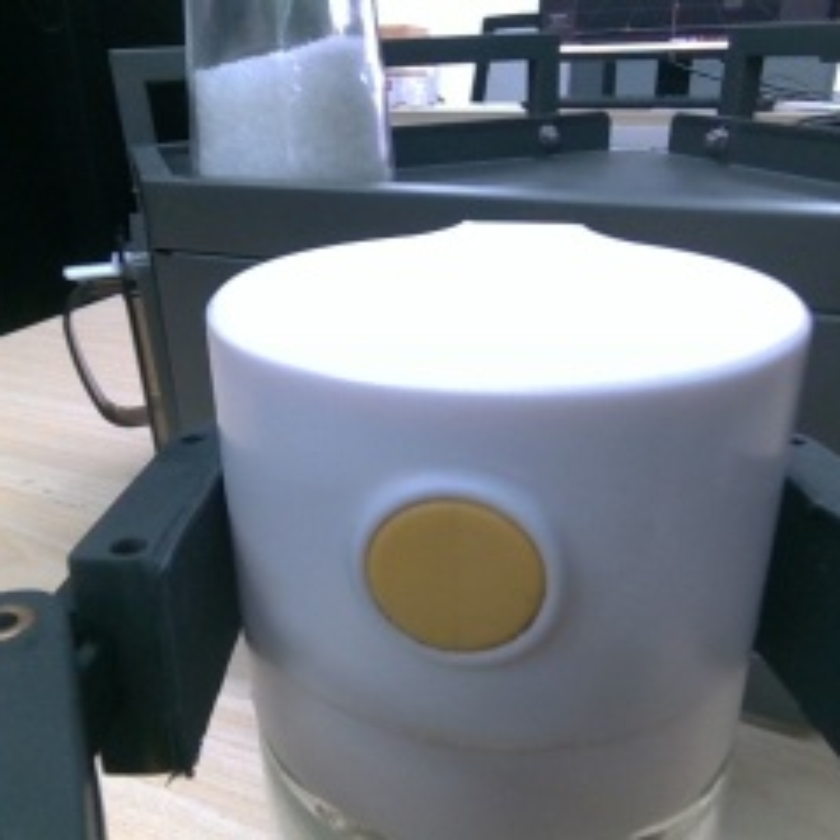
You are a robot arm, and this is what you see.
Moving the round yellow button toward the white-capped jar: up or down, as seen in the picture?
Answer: up
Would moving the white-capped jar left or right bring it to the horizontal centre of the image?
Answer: left
